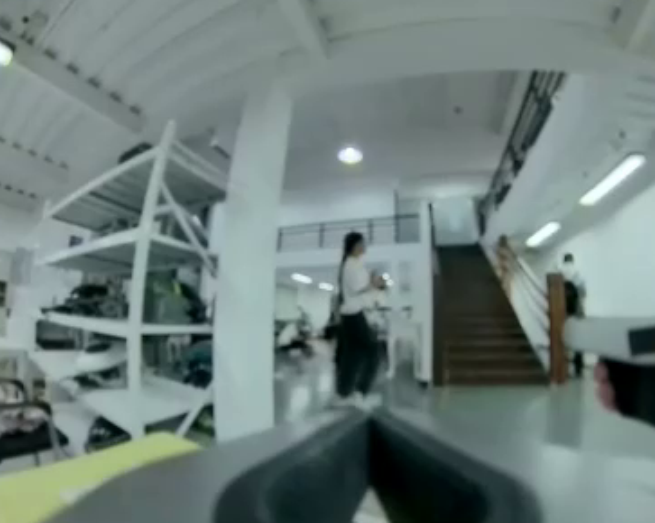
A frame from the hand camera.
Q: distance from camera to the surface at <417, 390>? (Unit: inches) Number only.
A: 105.2
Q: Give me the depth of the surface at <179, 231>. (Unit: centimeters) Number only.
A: 141.8
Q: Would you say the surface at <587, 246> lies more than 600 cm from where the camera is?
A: no
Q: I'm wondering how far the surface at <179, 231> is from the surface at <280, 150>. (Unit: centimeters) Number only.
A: 81.4
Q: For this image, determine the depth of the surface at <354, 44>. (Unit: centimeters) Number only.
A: 153.6
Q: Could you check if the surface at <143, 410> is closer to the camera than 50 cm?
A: no
